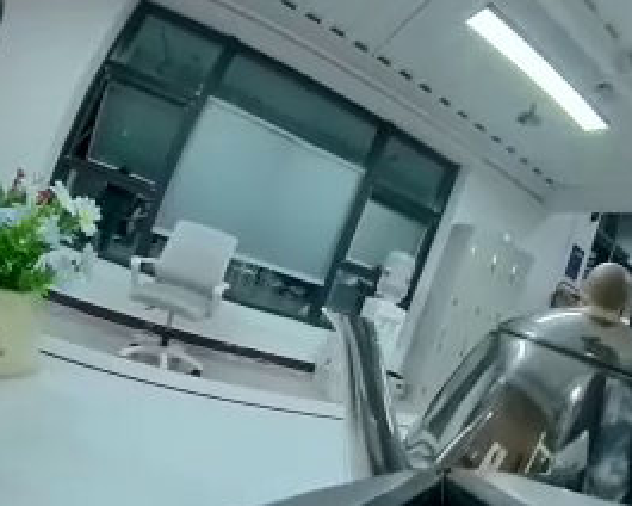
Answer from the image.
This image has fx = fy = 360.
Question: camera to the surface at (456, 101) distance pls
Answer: 3.21m.

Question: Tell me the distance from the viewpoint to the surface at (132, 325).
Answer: 3.06m.

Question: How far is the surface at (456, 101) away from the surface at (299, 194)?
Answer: 1.75m.

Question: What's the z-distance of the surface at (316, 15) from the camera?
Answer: 2.93m.

